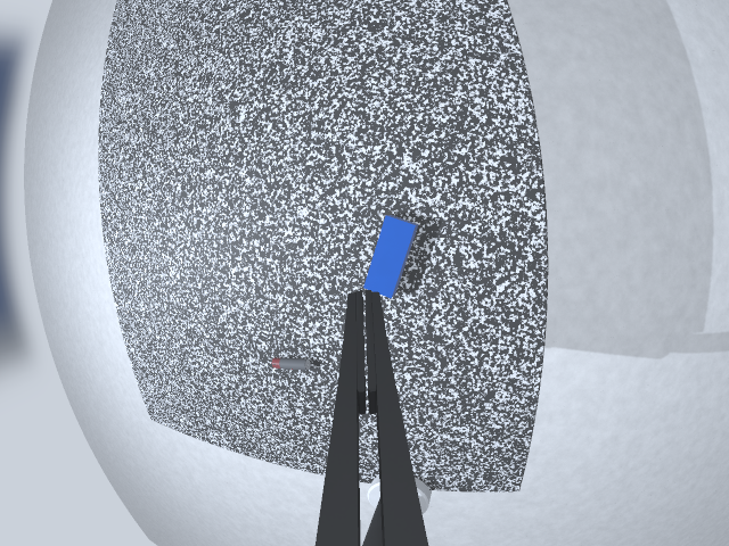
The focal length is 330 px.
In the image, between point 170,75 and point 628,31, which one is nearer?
point 170,75

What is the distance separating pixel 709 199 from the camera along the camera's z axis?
714 mm

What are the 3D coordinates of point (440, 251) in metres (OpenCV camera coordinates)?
(0.076, -0.021, 0.319)

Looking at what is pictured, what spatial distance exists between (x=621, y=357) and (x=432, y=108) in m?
1.230

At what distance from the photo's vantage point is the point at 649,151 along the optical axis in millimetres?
781

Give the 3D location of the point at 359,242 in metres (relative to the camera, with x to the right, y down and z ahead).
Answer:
(-0.005, -0.032, 0.342)

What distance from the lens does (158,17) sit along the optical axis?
14.61 inches

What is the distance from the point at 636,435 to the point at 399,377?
1.443 m

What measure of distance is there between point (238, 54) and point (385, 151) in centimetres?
25.4

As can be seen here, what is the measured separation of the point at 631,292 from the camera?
2.950 ft

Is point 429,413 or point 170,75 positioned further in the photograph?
point 170,75

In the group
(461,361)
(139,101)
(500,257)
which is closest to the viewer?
(500,257)

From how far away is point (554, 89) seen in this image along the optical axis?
2.810ft

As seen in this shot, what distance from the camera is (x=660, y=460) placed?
92.0 centimetres

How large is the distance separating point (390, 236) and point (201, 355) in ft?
1.177

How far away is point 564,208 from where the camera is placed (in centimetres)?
93.5

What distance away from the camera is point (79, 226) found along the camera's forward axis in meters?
1.842
